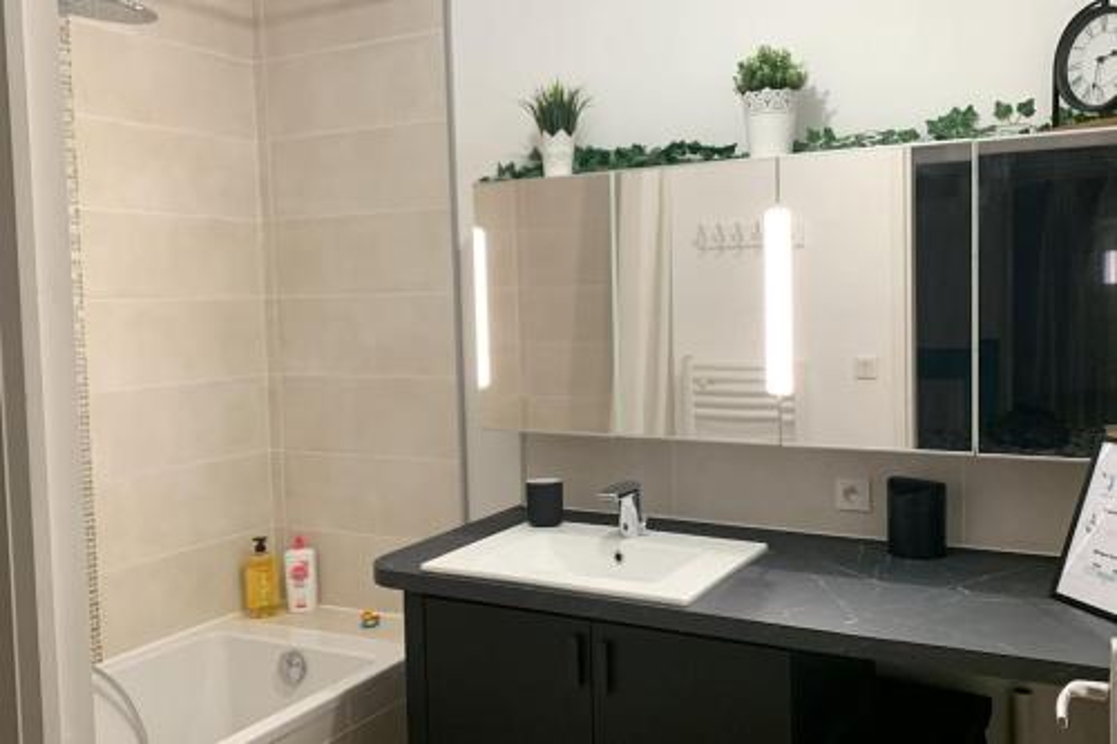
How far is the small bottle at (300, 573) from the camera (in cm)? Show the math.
Edges: (298, 535), (302, 612)
True size ≈ 22.4 cm
Apparent size = sqrt((302 - 298)^2 + (612 - 535)^2) = 77 px
Focal length ≈ 1070 px
Depth = focal length * true size / apparent size = 1070 * 22.4 / 77 = 311.3 cm
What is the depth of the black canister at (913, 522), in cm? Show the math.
Edges: (916, 477), (916, 559)
True size ≈ 17.2 cm
Apparent size = 559 - 477 = 82 px
Depth = focal length * true size / apparent size = 1070 * 17.2 / 82 = 224.4 cm
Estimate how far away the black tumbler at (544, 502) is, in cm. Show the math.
Edges: (544, 477), (544, 527)
True size ≈ 12.1 cm
Apparent size = 527 - 477 = 50 px
Depth = focal length * true size / apparent size = 1070 * 12.1 / 50 = 258.9 cm
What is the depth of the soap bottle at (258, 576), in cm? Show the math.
Edges: (260, 535), (261, 617)
True size ≈ 23.8 cm
Apparent size = sqrt((261 - 260)^2 + (617 - 535)^2) = 82 px
Depth = focal length * true size / apparent size = 1070 * 23.8 / 82 = 310.6 cm
